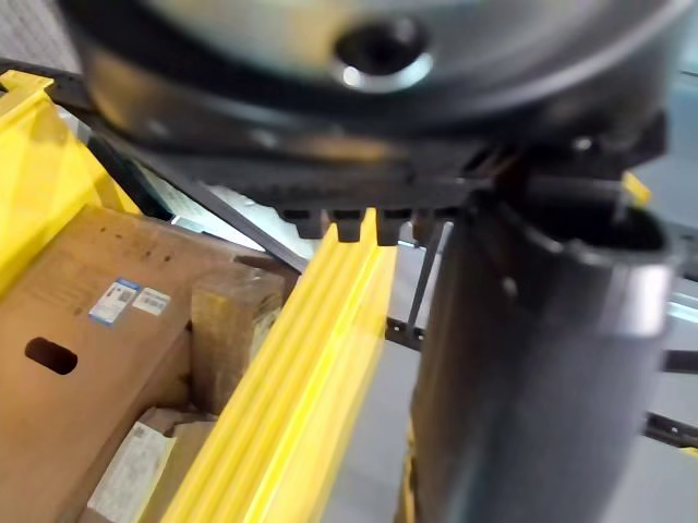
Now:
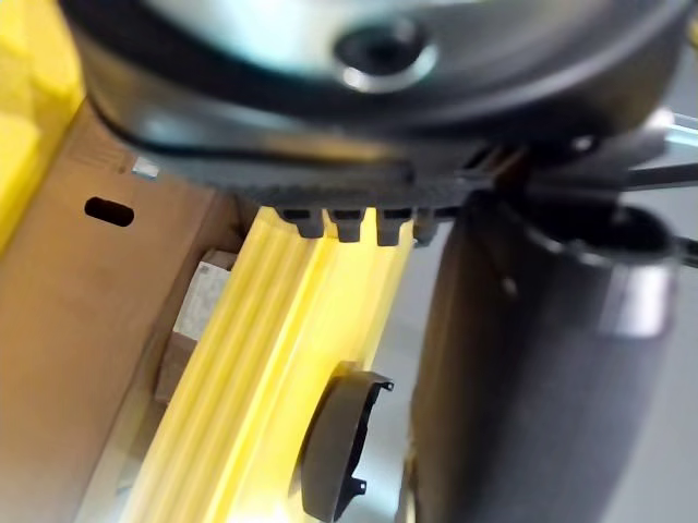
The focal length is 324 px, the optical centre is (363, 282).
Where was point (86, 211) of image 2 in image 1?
[26, 353]
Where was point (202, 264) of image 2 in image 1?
[138, 425]
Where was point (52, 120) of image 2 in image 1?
[19, 255]
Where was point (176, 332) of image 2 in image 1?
[89, 508]
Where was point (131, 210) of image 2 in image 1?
[75, 357]
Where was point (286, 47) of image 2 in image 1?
moved
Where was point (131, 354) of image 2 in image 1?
out of view
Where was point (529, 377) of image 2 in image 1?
on the gripper
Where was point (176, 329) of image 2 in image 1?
[90, 504]
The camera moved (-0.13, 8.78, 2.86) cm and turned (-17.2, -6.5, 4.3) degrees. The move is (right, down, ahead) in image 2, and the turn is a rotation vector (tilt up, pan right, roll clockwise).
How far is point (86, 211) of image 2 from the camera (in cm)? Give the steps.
Match in image 1: (26, 353)
Lens distortion: small
Corrected for the turn = (26, 353) rotated by (17.2, 6.5, -4.3) degrees = (104, 273)
Parallax in y = 273 - 211 = 62 px
Pixels from centre = 273 - 282 = -9 px
Depth = (focal length * move down - pixels from centre * move ahead) / parallax = (324 * 8.78 - (-9) * 2.86) / 62 = (2844.72 - (-25.74)) / 62 = 2870.46 / 62 = 46.3 cm
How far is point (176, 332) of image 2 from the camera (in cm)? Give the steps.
Match in image 1: (89, 508)
Lens distortion: small
Corrected for the turn = (89, 508) rotated by (17.2, 6.5, -4.3) degrees = (189, 389)
Parallax in y = 389 - 332 = 57 px
Pixels from centre = 389 - 282 = 107 px
Depth = (focal length * move down - pixels from centre * move ahead) / parallax = (324 * 8.78 - 107 * 2.86) / 57 = (2844.72 - 306.02) / 57 = 2538.7 / 57 = 44.5 cm
